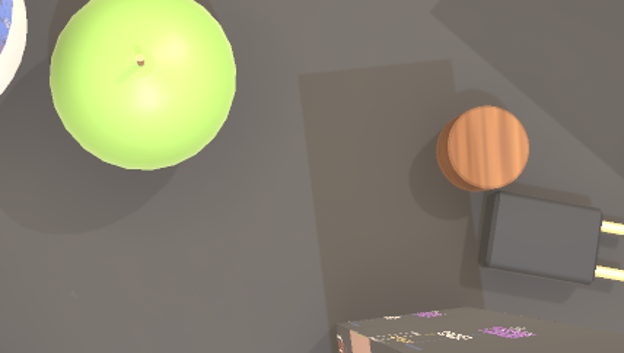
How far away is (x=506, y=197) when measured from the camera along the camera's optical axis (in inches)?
18.00

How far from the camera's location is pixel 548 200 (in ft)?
1.510

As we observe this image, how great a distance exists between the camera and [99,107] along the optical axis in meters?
0.396

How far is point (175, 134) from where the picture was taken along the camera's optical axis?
404 millimetres

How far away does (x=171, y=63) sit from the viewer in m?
0.396

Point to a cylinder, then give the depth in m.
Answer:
(483, 149), 0.451 m

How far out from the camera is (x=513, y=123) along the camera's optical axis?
1.488 ft

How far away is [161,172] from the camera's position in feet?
1.500

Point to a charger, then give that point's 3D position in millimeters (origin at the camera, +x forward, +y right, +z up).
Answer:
(546,238), at (458, 96, -25)

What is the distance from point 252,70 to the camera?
1.525 ft
